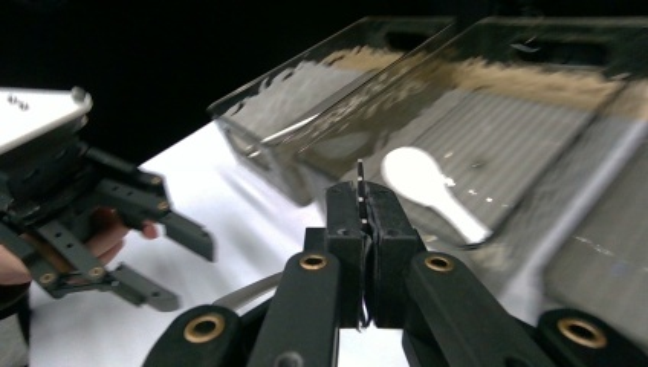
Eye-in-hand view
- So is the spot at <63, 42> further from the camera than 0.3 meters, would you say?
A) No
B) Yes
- B
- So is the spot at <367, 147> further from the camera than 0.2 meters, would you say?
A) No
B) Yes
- B
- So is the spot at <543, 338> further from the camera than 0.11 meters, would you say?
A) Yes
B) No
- B
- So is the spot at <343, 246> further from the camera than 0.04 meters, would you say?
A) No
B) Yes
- B
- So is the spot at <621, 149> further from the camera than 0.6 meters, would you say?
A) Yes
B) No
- B
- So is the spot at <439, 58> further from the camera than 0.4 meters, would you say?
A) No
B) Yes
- A
